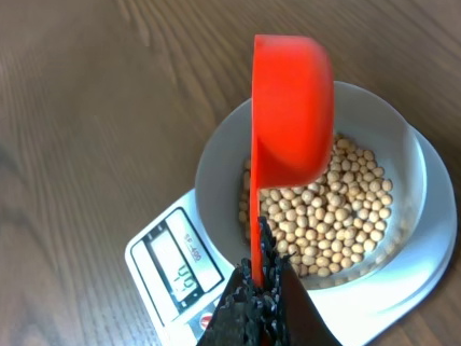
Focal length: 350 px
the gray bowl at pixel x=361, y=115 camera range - 200 mm
